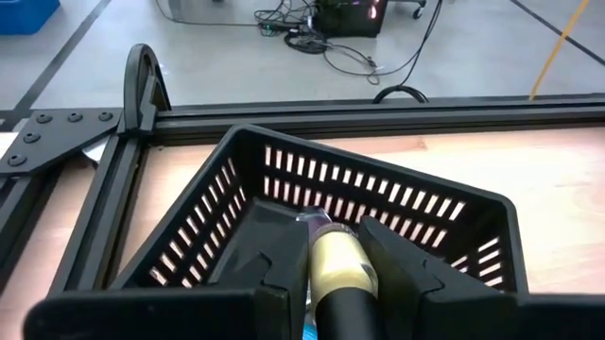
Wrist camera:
Operator: Estimate, in the real 3D scene, the distance from the pale yellow nail polish bottle at (337, 264) to the black slotted basket at (397, 202). Measure in centimetres.
Robot: 10.8 cm
Operator: Estimate, in the real 3D scene, the distance from point (351, 321) to point (217, 67). Measure in centimetres.
Robot: 197.5 cm
Operator: Estimate, in the real 3D scene, the distance from point (410, 213) to point (218, 273). Measure in centimetres.
Robot: 11.5 cm
Operator: Estimate, in the real 3D scene, the distance from point (78, 245) to point (349, 117). Measure in centimetres.
Robot: 19.5 cm
Operator: Looking at this photo, what's the depth of the pale yellow nail polish bottle at (337, 264)? Measure in centimetres.
Robot: 7.6 cm
Operator: I'm trying to tell which is farther from the camera, the black slotted basket at (397, 202) or point (351, 321).
Robot: The black slotted basket at (397, 202)
Operator: Depth reading at point (410, 213)? Measure in centimetres.
Robot: 17.6 cm
Operator: Depth to point (435, 34), please. Measure in centimetres.
Robot: 231.1 cm
